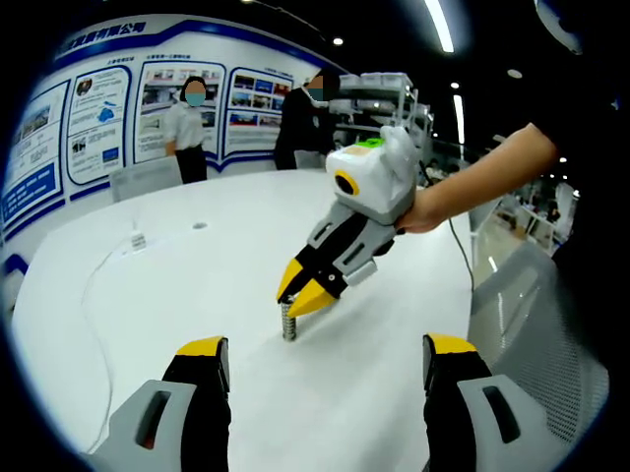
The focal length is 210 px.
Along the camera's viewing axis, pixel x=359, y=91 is 2.21 meters out.
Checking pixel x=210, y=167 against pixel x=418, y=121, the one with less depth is pixel x=210, y=167.
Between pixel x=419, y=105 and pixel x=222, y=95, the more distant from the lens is pixel x=419, y=105.
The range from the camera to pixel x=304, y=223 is 0.55 meters.
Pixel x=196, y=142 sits 1.30 meters from the camera.
